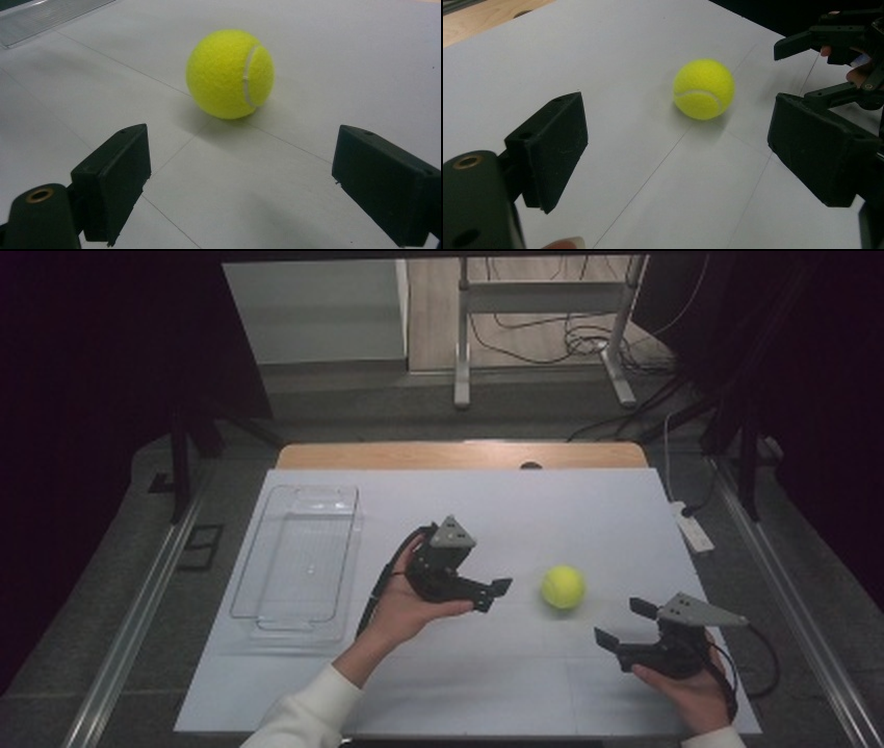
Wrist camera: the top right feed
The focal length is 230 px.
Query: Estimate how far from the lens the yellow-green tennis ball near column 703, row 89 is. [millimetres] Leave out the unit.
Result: 221
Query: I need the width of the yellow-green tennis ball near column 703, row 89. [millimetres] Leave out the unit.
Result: 62
